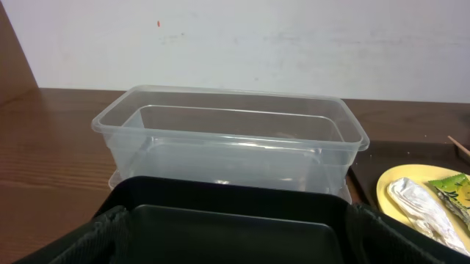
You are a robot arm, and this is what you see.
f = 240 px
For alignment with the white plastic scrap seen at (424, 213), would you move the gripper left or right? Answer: right
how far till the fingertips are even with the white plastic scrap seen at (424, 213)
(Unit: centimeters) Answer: 13.2
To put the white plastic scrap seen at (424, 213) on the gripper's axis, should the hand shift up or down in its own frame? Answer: down
